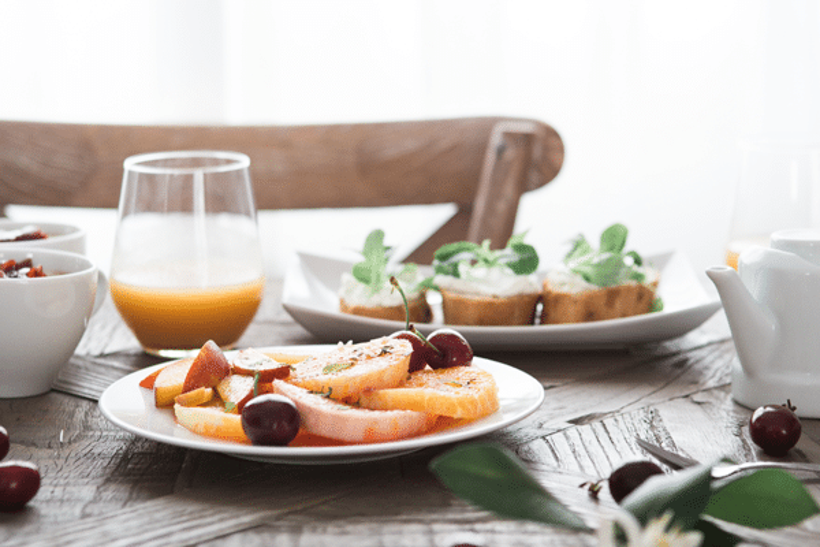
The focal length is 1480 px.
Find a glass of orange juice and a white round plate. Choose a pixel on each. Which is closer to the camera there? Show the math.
Glass of orange juice: at (186, 252), depth ≈ 86.4 cm
White round plate: at (170, 432), depth ≈ 65.4 cm
Comparison: 65.4 < 86.4
Closer to the camera: white round plate
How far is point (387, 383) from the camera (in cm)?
66.6
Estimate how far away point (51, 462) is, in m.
0.670
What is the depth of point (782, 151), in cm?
87.5
